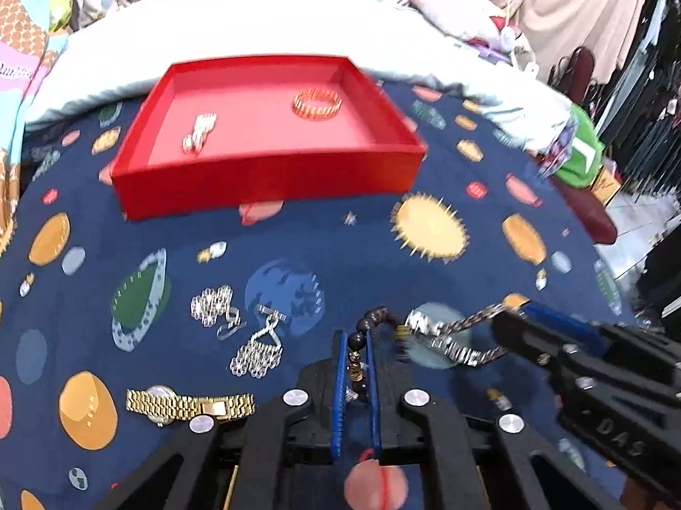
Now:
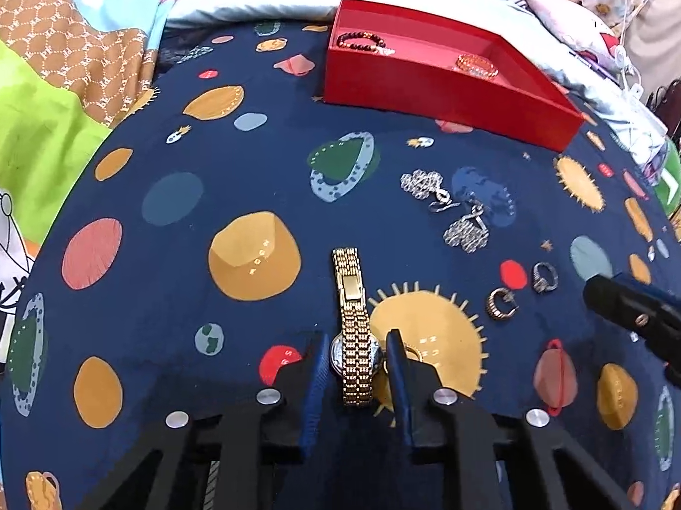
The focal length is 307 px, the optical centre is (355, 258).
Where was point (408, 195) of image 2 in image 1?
[197, 323]
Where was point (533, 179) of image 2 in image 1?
[357, 249]
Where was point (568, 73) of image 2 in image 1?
[441, 76]
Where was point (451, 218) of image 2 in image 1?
[240, 340]
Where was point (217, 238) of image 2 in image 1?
[61, 398]
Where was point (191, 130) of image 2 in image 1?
[34, 279]
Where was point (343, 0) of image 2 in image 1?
[172, 66]
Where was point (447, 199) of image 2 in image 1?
[236, 318]
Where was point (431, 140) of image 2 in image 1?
[224, 245]
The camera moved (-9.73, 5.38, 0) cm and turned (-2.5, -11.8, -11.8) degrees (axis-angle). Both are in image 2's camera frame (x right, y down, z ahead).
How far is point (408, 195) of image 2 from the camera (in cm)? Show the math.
Match in image 1: (197, 323)
Lens distortion: too large to triangulate
Estimated depth ≈ 18.1 cm
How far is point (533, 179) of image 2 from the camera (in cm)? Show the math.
Match in image 1: (357, 249)
Lens distortion: too large to triangulate
Estimated depth ≈ 21.5 cm
